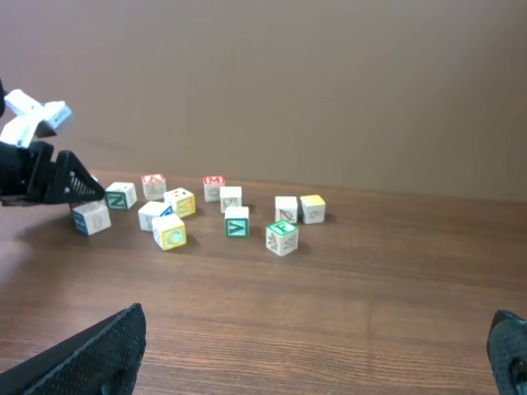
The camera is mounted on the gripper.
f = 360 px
What distance is the baseball cube at <236, 213> from the camera at? 47.0 cm
Relative to my fingertips, how far to the side is the baseball cube at <236, 213>? 10.8 cm to the left
